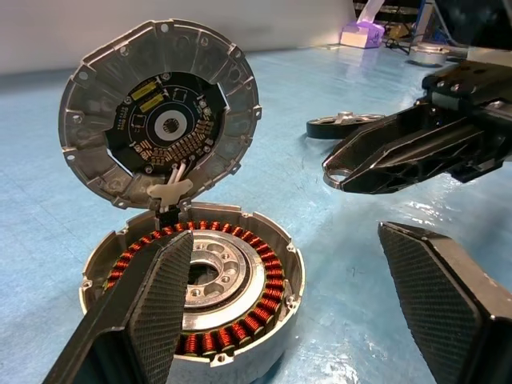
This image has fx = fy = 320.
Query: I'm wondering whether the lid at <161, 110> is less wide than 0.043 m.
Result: nope
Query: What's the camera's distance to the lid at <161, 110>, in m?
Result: 0.135 m
